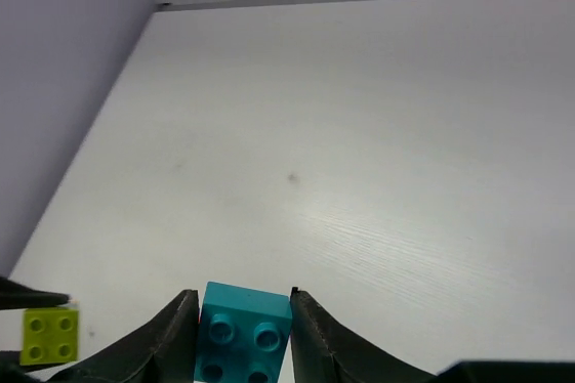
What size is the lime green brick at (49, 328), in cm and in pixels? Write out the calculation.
Real span ≈ 3.0 cm
Edges: (49, 308), (49, 363)
Span in the image = 363 - 308 = 55 px
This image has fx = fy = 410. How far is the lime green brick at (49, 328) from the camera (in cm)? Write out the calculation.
Depth = focal length · real span / span in the image = 410 · 3.0 / 55 = 22.4 cm
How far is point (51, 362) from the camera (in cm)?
22.3
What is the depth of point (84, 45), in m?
0.76
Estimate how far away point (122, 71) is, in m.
0.80
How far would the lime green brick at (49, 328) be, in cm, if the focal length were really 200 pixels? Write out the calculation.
Depth = focal length · real span / span in the image = 200 · 3.0 / 55 = 10.9 cm
